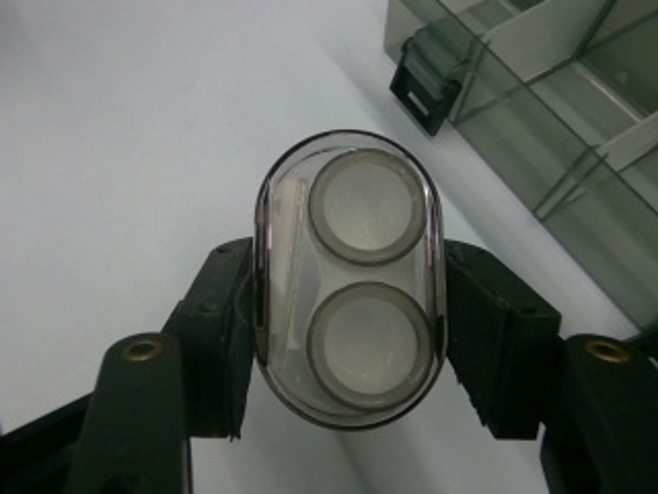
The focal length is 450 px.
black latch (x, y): x=422, y=73
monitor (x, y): Monitor not found.
